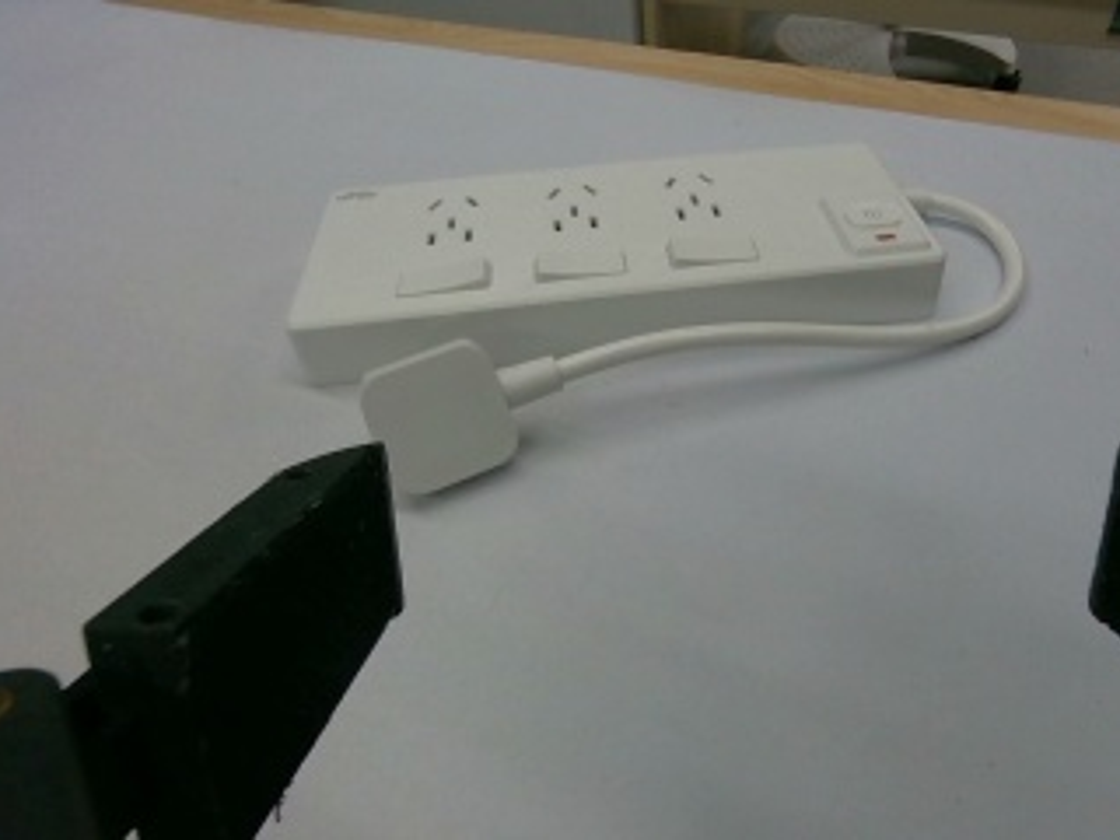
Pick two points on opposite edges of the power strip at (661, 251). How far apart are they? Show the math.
Physical size: about 20.7 cm
Edges: (298, 291), (921, 224)
Apparent size = sqrt((921 - 298)^2 + (291 - 224)^2) = 627 px
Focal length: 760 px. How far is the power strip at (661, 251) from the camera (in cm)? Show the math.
Distance = focal length * physical size / apparent size = 760 * 20.7 / 627 = 25.1 cm
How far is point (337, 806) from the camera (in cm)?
15.6
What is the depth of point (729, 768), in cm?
16.0
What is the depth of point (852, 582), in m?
0.191
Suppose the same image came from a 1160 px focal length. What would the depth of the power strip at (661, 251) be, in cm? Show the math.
Distance = focal length * physical size / apparent size = 1160 * 20.7 / 627 = 38.3 cm
